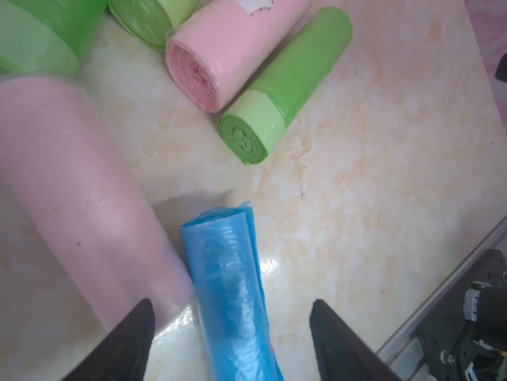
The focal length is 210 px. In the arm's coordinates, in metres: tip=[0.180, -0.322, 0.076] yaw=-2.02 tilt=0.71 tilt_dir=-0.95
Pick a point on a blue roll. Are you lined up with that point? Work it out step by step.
Blue roll: at (218, 236)
Going straight down, the gripper lands at: (214, 292)
Error right in the image ≈ 0.000 m
Error up in the image ≈ 0.029 m
Image right, in the arm's axes = (cos(yaw), sin(yaw)) = (cos(-2.02), sin(-2.02)) = (-0.434, -0.901)
Image up, in the arm's axes = (-sin(yaw), cos(yaw)) = (0.901, -0.434)
Move = error right * image right + error up * image up = 0.000 * (-0.434, -0.901) + 0.029 * (0.901, -0.434) = (0.026, -0.013) m
New position = tip + move = (0.180, -0.322) + (0.026, -0.013) = (0.206, -0.335) m
Length of the move = sqrt(0.026^2 + (-0.013)^2) = 0.029 m
Lined up (within 0.02 m)? 0.029 >= 0.02, so no
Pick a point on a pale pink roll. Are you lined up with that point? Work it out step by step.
Pale pink roll: at (30, 126)
Going straight down, the gripper lands at: (214, 292)
Error right in the image ≈ -0.087 m
Error up in the image ≈ 0.077 m
Image right, in the arm's axes = (cos(yaw), sin(yaw)) = (cos(-2.02), sin(-2.02)) = (-0.434, -0.901)
Image up, in the arm's axes = (-sin(yaw), cos(yaw)) = (0.901, -0.434)
Move = error right * image right + error up * image up = -0.087 * (-0.434, -0.901) + 0.077 * (0.901, -0.434) = (0.107, 0.045) m
New position = tip + move = (0.180, -0.322) + (0.107, 0.045) = (0.287, -0.277) m
Length of the move = sqrt(0.107^2 + 0.045^2) = 0.116 m
Lined up (within 0.02 m)? 0.116 >= 0.02, so no
